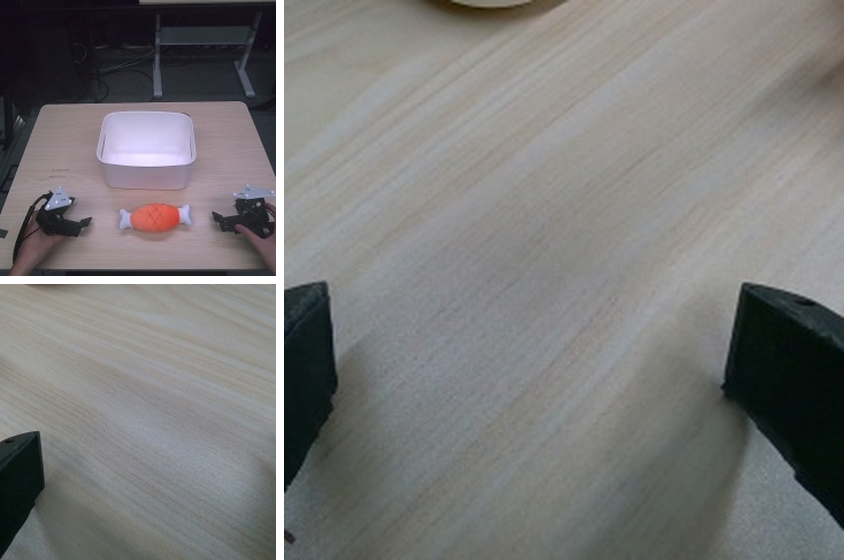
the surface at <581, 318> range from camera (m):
0.116
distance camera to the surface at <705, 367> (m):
0.114
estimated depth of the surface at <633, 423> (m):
0.107
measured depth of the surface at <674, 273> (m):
0.124
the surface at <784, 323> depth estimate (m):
0.084
